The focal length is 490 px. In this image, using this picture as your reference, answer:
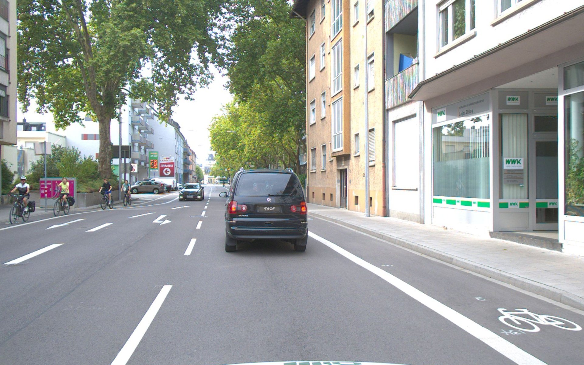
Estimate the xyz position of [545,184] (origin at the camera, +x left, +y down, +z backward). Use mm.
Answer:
(-5922, 106, -11708)

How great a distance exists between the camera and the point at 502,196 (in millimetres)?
11805

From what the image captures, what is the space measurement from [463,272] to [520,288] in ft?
3.99

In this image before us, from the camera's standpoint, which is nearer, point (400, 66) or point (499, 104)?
point (499, 104)

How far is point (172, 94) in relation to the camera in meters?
51.6

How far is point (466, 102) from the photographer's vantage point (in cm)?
1293

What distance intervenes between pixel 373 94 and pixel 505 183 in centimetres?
971

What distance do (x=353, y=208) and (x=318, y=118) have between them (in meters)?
8.88

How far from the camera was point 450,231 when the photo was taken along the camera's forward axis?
13.1 metres

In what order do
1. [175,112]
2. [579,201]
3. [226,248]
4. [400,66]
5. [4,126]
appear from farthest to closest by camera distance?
1. [175,112]
2. [4,126]
3. [400,66]
4. [226,248]
5. [579,201]

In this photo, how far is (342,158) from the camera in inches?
985

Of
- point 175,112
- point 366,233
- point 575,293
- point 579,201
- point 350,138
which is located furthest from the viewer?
point 175,112

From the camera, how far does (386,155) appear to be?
18688 mm

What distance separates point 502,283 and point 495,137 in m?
5.22

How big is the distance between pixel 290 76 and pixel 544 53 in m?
34.8

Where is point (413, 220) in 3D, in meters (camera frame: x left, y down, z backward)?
(-3.90, 1.31, -16.44)

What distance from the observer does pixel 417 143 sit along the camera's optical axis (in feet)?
52.7

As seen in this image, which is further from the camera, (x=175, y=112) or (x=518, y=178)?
(x=175, y=112)

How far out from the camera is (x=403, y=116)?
56.7 ft

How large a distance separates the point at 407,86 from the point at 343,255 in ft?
27.1

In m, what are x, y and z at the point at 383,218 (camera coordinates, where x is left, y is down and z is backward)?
(-3.12, 1.33, -17.70)

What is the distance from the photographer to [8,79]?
26507 mm

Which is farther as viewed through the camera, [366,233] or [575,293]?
[366,233]
